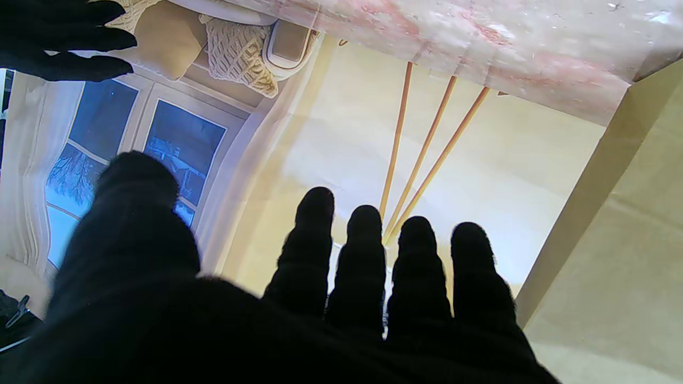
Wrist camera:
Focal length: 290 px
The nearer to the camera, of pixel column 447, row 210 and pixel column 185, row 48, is pixel column 447, row 210.
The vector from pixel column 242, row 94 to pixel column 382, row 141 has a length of 383 mm.
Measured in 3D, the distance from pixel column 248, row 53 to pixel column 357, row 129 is 345 mm.
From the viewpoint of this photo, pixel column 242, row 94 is 745 mm away.
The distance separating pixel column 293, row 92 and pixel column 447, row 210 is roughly 457 mm.
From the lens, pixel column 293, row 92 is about 721 mm away.
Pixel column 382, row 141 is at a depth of 653 mm.
